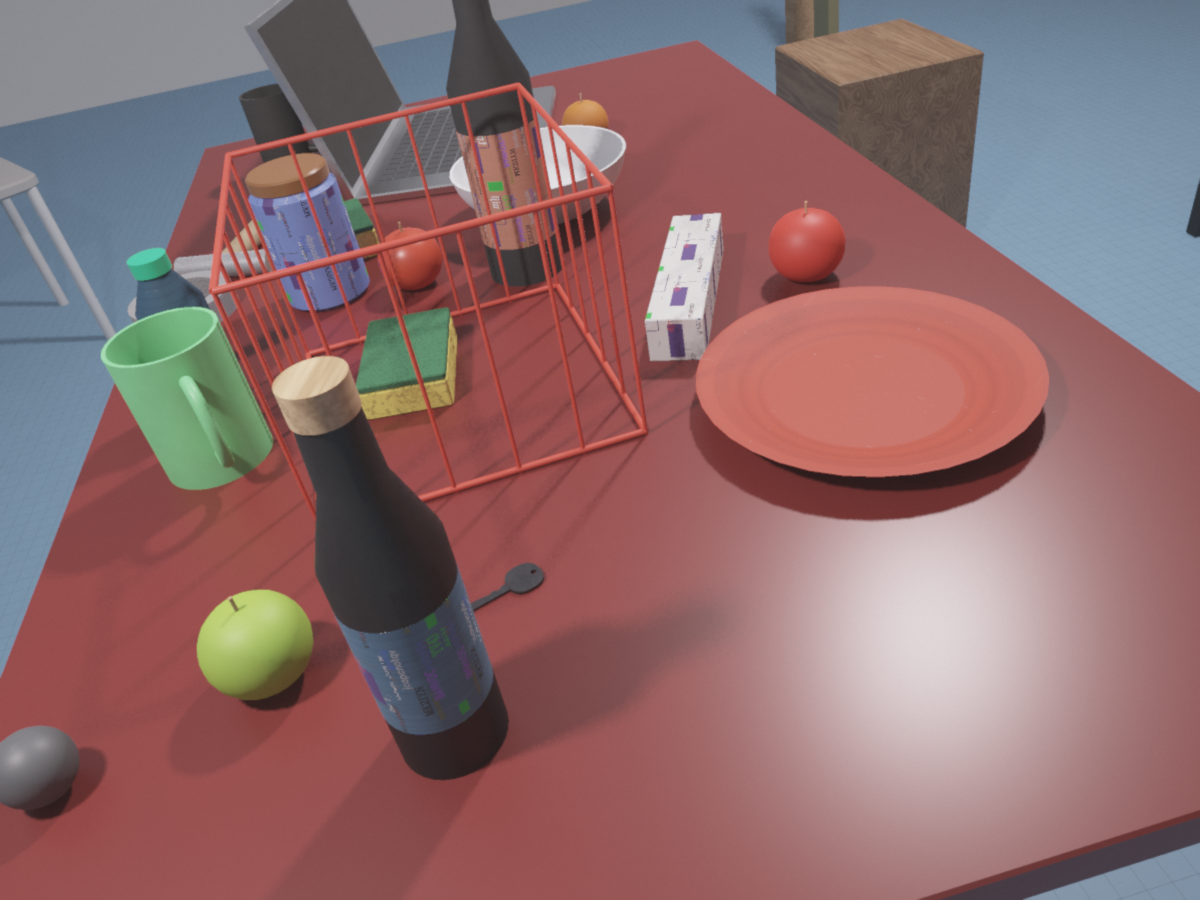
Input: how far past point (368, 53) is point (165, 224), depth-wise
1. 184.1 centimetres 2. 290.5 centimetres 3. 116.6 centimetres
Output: 1
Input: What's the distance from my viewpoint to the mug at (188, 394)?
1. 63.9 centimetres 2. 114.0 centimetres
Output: 1
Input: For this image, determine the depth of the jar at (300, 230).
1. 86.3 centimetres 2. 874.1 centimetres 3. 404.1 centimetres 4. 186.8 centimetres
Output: 1
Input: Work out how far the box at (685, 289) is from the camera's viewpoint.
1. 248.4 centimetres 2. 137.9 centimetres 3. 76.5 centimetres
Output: 3
